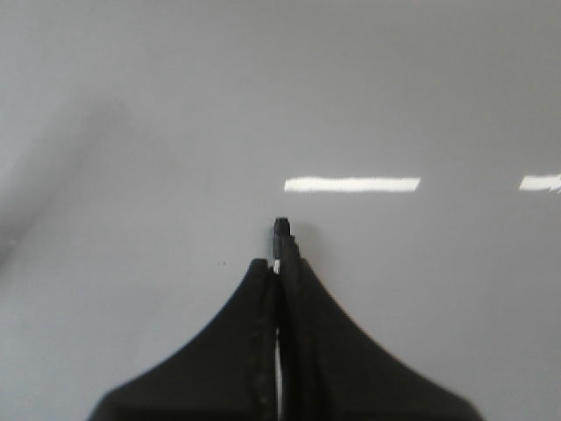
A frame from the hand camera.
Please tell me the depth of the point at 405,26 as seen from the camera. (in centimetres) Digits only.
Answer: 47.0
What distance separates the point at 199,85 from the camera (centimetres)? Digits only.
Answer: 44.9
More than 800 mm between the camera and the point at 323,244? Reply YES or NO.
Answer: NO
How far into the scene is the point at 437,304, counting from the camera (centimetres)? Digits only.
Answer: 45.1
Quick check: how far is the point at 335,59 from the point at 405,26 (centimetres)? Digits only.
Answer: 8.6
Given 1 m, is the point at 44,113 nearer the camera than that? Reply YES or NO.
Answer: YES
